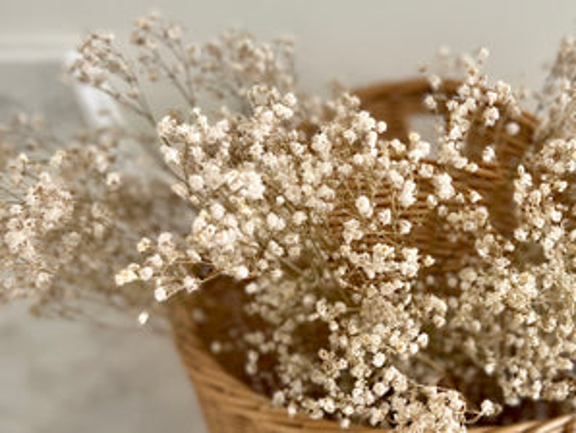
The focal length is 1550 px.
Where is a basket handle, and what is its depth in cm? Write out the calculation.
Pixel: (399, 101)
Endpoints: (364, 107), (459, 84)
Apparent size = sqrt((459 - 364)**2 + (107 - 84)**2) = 98 px
True size ~ 5.9 cm
Distance from the camera = focal length * true size / apparent size = 1550 * 5.9 / 98 = 93.3 cm
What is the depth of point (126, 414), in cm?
108.2
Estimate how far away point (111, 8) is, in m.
0.939
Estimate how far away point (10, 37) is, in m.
0.946
